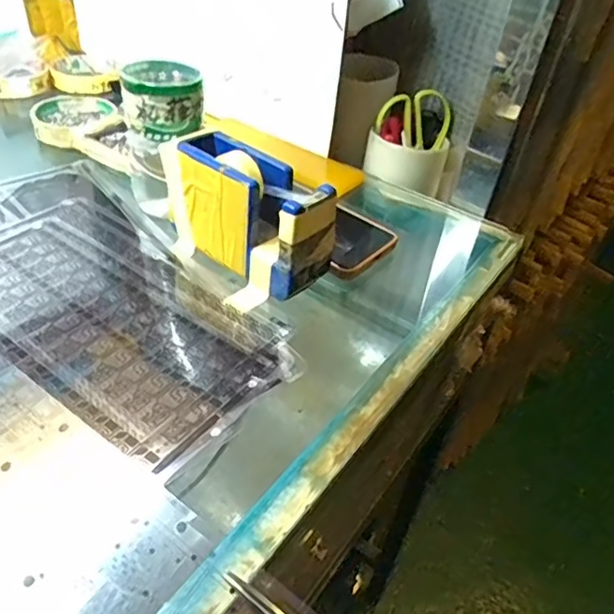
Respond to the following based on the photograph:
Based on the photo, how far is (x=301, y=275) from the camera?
39.7cm

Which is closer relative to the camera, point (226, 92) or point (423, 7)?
point (423, 7)

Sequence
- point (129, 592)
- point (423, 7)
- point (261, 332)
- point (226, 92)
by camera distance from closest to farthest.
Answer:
point (129, 592), point (261, 332), point (423, 7), point (226, 92)

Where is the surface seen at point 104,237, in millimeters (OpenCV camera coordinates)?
(-163, -56, 446)

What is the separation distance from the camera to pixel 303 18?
1.737ft

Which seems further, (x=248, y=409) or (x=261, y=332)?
(x=261, y=332)

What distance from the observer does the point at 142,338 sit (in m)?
0.361

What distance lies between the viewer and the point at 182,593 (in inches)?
9.75

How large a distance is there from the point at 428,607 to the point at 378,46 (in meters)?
0.940

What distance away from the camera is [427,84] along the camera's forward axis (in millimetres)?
602

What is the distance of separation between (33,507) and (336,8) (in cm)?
45.6

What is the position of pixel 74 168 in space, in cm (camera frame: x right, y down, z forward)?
(-22.2, -13.3, 52.9)

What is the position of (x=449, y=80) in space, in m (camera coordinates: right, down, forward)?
(0.150, -0.237, 0.580)

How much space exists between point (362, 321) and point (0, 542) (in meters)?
0.458

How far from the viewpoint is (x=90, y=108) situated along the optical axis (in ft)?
2.041

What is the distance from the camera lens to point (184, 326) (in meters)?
0.371

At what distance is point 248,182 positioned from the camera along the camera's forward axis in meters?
0.371

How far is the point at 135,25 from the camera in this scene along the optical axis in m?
0.680

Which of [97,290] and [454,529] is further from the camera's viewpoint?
[454,529]

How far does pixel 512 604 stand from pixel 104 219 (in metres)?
1.025

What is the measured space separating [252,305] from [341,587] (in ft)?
2.588

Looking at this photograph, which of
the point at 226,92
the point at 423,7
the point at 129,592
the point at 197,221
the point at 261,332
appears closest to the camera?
the point at 129,592

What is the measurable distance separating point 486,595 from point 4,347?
3.360 ft
